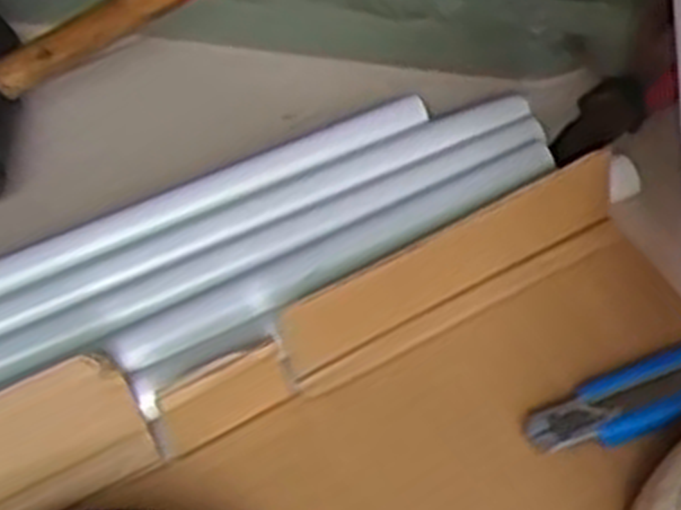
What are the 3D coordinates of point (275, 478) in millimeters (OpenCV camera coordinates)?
(-27, 96, 524)

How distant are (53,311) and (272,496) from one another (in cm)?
14.5

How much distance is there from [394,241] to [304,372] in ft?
0.25

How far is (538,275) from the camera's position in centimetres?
57.3

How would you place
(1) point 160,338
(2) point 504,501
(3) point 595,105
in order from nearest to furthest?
1. (2) point 504,501
2. (1) point 160,338
3. (3) point 595,105

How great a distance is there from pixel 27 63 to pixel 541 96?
273 mm

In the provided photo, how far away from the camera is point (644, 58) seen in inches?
24.58

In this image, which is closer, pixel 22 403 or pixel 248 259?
pixel 22 403

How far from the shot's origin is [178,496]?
0.52 meters

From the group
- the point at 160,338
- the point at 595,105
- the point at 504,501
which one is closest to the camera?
the point at 504,501

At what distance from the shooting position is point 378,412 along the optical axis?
542mm

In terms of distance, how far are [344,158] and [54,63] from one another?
155mm

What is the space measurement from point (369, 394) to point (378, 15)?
0.21m

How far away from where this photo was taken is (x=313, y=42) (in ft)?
2.24

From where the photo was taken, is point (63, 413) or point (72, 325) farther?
point (72, 325)

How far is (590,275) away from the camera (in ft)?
1.88

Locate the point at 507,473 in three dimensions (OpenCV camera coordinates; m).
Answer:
(0.071, 0.092, 0.512)

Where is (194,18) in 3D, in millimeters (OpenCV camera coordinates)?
(-80, -130, 672)

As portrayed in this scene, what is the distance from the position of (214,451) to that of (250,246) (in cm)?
10.5

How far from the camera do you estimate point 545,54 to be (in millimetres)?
634

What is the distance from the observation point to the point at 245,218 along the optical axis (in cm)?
60.1

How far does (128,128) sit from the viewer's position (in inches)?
26.81
